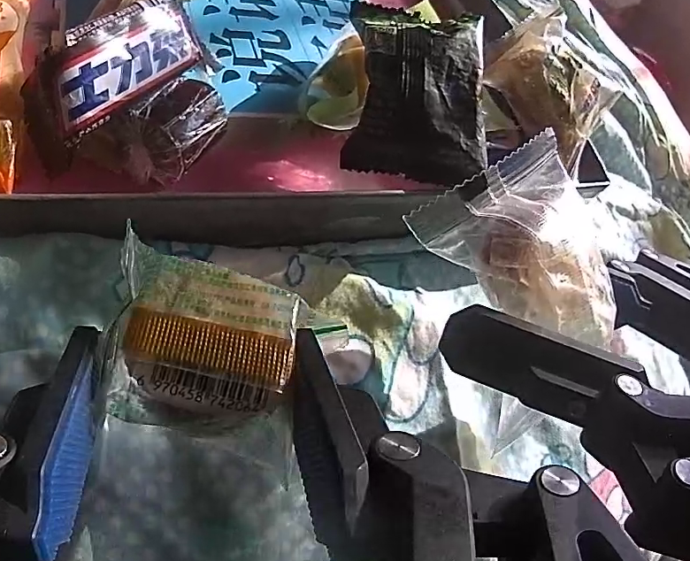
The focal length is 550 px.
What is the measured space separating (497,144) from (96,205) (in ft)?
0.537

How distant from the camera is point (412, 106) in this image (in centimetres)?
17.1

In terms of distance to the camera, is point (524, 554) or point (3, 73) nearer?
point (524, 554)

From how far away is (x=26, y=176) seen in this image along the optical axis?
0.133 m

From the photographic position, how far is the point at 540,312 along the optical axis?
142 mm

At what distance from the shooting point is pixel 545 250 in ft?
0.460

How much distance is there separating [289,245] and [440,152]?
0.189ft

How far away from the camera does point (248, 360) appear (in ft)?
0.351

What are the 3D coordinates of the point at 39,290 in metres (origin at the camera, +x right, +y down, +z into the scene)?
(-0.081, 0.005, 0.131)

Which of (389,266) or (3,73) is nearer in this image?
(3,73)

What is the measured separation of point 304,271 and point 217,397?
2.93 inches

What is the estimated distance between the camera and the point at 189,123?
0.508 feet

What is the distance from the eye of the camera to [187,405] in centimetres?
10.4

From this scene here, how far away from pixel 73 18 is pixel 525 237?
0.190m

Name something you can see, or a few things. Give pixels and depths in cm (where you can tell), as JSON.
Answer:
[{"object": "small clear-wrapped golden biscuit", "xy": [210, 341]}, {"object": "dark wrapped cake", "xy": [173, 126], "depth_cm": 15.2}]

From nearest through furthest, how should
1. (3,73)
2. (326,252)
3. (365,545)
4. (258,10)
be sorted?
(365,545)
(3,73)
(326,252)
(258,10)

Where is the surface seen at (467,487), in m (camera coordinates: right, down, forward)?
(0.020, 0.032, 0.079)

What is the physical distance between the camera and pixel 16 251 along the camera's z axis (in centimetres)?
12.4
